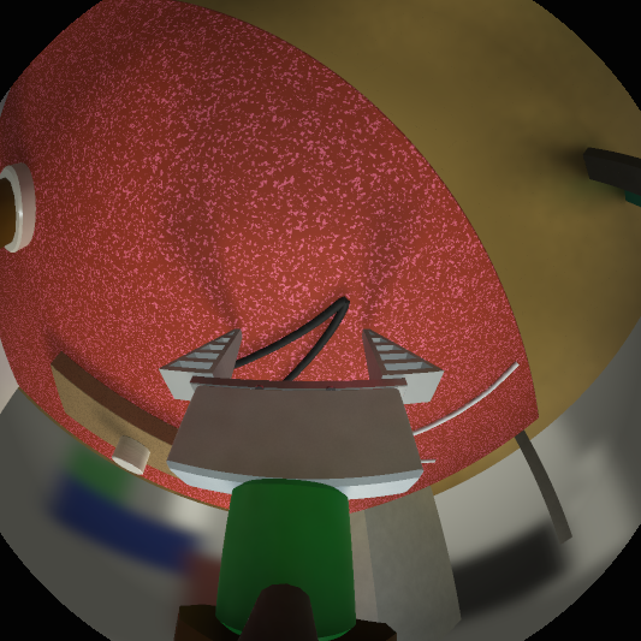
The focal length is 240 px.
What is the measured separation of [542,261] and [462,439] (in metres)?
1.233

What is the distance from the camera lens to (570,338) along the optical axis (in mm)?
1238

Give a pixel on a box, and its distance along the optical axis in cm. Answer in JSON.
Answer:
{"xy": [111, 413], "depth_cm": 18.9}

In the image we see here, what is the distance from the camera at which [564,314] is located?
1.083 metres

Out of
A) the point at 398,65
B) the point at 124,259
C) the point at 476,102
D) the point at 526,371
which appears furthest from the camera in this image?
the point at 476,102

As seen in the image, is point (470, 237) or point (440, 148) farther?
point (440, 148)

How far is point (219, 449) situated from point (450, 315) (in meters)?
0.176

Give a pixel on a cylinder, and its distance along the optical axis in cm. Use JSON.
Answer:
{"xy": [131, 455], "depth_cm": 20.2}

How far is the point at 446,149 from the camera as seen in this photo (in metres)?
0.620

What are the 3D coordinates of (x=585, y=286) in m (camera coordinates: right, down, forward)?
(1.957, -0.238, 0.962)

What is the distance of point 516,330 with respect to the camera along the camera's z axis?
184mm

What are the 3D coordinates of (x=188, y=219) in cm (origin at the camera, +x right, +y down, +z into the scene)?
(-8.0, -6.1, 11.9)

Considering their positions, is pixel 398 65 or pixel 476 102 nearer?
pixel 398 65

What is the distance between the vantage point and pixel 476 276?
0.150m

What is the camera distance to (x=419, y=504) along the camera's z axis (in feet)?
3.560

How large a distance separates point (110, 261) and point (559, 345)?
2442 mm

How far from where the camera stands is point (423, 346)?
7.25 inches

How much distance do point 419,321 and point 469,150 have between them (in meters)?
0.917

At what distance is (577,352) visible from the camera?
1.381m
